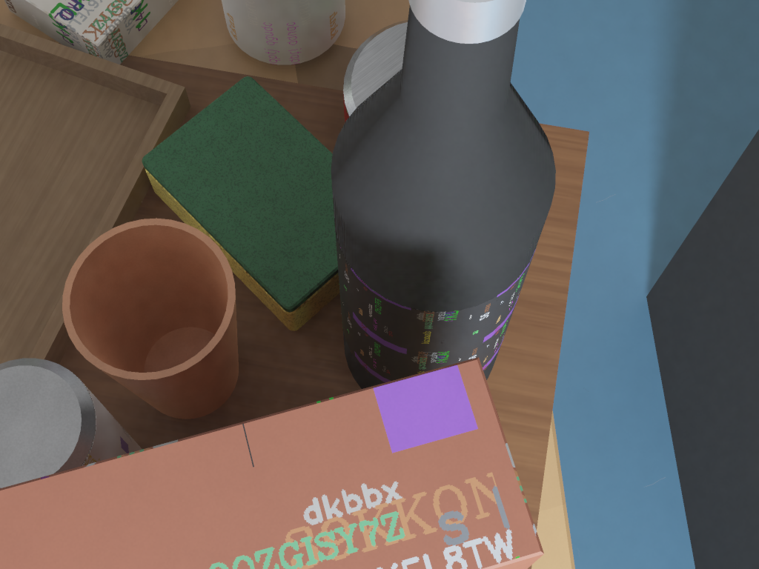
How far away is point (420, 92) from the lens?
0.301 meters

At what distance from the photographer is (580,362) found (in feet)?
4.455

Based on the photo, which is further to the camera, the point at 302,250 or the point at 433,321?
the point at 302,250

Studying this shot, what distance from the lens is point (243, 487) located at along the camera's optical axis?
29.3 centimetres

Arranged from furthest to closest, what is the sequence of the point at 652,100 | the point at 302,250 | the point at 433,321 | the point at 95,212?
the point at 652,100
the point at 95,212
the point at 302,250
the point at 433,321

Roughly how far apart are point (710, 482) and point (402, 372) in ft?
2.716

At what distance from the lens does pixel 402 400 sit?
11.90 inches

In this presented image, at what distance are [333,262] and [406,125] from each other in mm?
205

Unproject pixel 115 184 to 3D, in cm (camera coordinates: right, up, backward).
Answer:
(-13.8, 5.2, -56.9)

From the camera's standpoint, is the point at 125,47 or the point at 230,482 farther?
the point at 125,47

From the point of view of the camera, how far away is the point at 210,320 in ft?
1.721

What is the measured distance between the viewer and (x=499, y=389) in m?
0.534

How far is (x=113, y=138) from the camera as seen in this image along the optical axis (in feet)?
1.898

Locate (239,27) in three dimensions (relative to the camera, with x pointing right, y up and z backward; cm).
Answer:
(-7.4, 13.5, -57.5)

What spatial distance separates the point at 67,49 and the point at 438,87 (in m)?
0.345

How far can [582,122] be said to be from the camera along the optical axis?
1.480 meters

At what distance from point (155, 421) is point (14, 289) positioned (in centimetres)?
10.1
